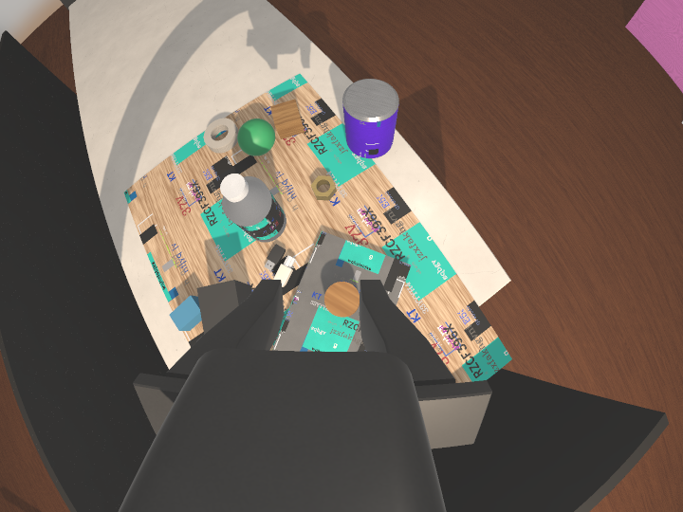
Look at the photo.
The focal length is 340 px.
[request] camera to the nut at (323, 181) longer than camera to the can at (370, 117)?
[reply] Yes.
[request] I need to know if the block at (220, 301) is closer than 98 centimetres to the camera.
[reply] Yes.
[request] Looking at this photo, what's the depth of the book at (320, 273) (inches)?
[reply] Roughly 18.3 inches.
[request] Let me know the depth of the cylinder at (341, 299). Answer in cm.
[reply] Roughly 42.6 centimetres.
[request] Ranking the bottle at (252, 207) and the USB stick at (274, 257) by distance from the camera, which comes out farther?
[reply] The USB stick.
